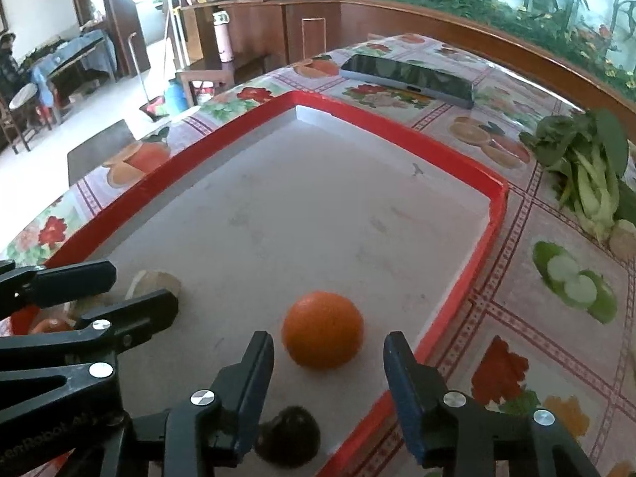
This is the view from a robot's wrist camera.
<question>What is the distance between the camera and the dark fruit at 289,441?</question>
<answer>0.107m</answer>
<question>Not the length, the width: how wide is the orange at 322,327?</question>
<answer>0.035m</answer>
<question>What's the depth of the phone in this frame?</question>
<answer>0.308m</answer>
